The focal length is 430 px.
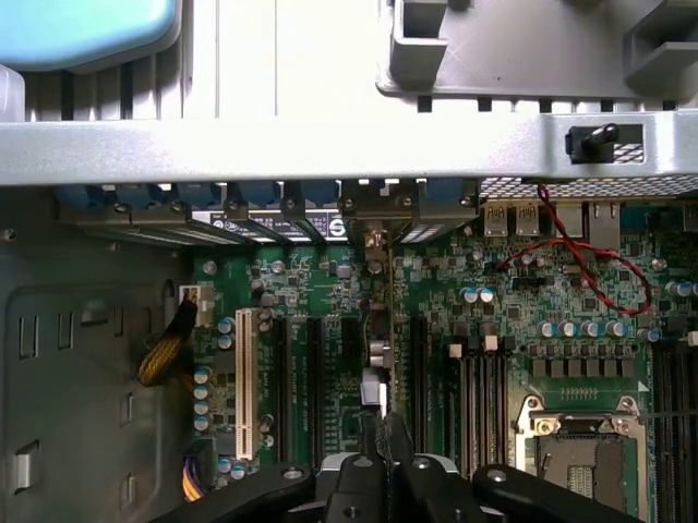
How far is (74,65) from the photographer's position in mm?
257

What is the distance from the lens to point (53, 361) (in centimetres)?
15.3

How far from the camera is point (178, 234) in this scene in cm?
19.1

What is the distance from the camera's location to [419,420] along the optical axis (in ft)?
0.833

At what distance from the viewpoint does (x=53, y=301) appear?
0.153m

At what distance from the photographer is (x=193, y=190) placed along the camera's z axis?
14.0cm

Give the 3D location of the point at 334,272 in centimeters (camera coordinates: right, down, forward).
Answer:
(-0.8, 0.4, 26.0)

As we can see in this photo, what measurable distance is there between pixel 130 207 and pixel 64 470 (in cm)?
10.1

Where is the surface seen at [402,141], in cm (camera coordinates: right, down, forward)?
(1.4, -3.2, 10.9)

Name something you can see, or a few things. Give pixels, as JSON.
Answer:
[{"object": "gpu", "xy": [392, 328]}]

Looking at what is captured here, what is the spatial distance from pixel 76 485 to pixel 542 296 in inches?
9.82

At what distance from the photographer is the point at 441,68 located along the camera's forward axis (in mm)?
277

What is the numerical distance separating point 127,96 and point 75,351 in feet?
0.622

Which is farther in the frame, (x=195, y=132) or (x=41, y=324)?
(x=41, y=324)

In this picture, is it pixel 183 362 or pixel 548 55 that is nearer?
pixel 183 362

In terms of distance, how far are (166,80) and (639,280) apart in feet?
1.062

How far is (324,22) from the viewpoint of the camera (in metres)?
0.281

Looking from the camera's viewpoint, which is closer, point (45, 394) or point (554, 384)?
point (45, 394)
